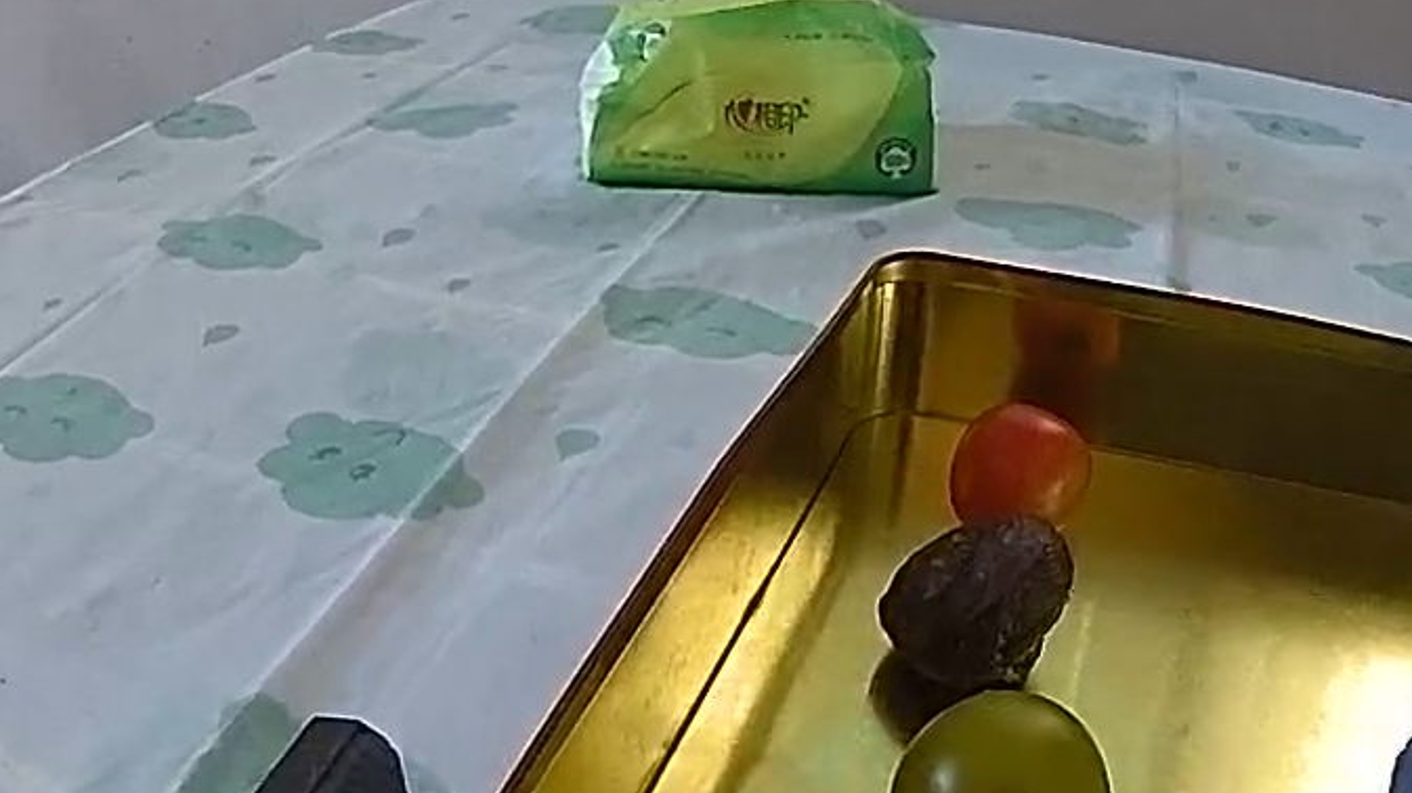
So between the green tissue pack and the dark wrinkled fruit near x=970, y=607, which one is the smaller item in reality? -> the dark wrinkled fruit
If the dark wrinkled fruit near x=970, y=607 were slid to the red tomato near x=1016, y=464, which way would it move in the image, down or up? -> up
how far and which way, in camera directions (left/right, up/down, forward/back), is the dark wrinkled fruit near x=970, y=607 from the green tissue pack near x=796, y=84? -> right 5.2 cm, then down 15.2 cm, then back 23.0 cm
